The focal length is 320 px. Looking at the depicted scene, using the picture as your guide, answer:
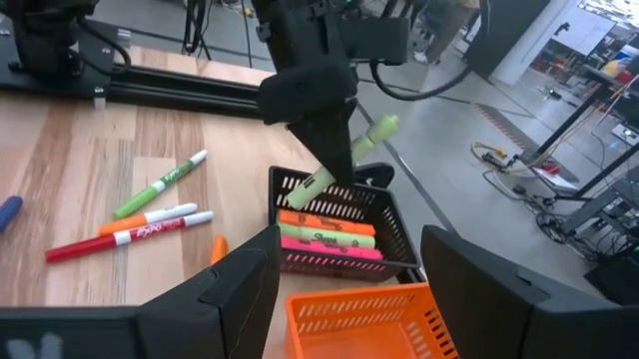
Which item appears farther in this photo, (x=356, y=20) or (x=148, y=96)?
(x=148, y=96)

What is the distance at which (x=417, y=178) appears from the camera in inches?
91.87

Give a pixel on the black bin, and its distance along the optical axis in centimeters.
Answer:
(388, 224), 37.9 centimeters

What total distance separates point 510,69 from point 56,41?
5.936m

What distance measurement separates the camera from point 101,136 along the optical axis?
1.201ft

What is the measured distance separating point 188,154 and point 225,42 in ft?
8.609

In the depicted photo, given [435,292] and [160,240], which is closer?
[435,292]

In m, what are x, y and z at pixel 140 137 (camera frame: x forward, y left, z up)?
(0.387, 0.217, 0.052)

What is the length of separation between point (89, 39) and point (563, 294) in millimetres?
562

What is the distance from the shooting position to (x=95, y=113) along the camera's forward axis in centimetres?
38.9

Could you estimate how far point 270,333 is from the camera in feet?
0.899

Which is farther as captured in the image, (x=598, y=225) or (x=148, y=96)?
(x=598, y=225)

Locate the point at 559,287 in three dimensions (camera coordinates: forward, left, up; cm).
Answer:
(6.4, -4.8, -2.1)

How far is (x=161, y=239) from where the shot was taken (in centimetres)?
30.0

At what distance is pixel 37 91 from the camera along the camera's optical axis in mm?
360

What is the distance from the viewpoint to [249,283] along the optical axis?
0.239 feet

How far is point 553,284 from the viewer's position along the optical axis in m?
0.065

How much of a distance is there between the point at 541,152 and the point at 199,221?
3.528m
